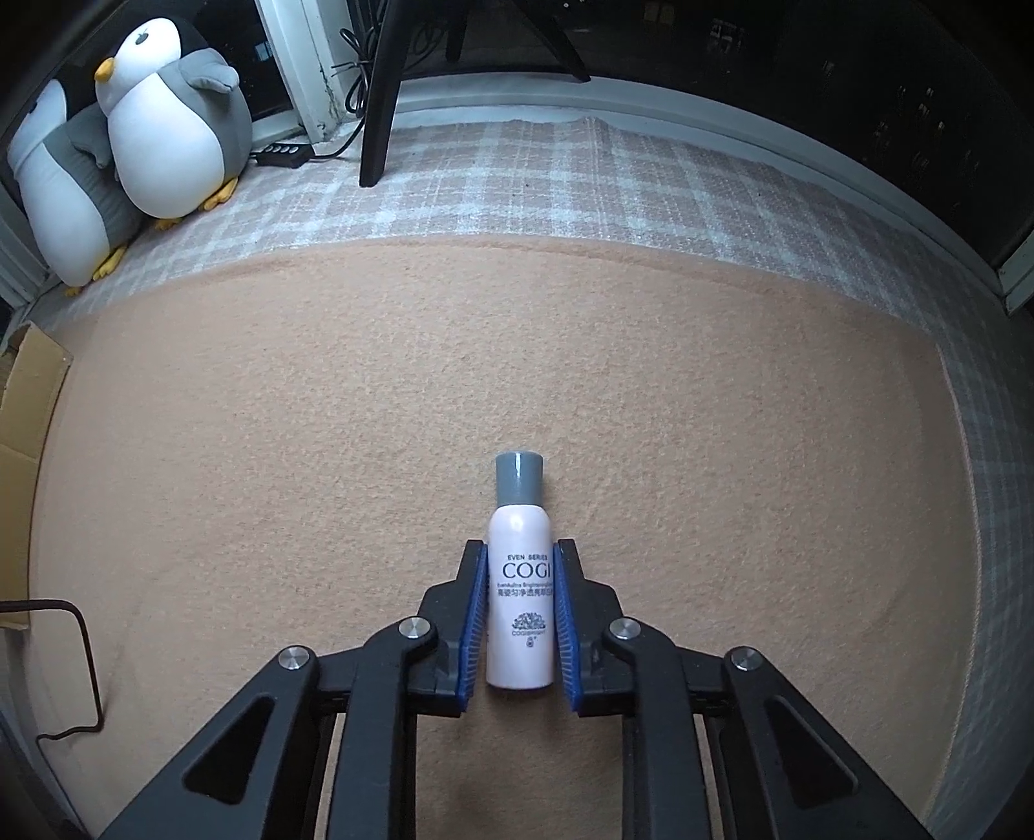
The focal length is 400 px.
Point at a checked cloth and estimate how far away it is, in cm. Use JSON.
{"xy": [581, 189], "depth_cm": 19.0}
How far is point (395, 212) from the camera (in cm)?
18.6
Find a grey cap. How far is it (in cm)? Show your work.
Location: (519, 481)
Opposite edges: (519, 451), (519, 503)
Size in the image = 503 - 451 = 52 px
True size ~ 1.6 cm
Distance = focal length * true size / size in the image = 400 * 1.6 / 52 = 12.3 cm
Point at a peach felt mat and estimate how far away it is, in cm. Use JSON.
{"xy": [322, 402], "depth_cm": 14.7}
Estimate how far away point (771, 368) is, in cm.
14.9
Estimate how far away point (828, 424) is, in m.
0.141
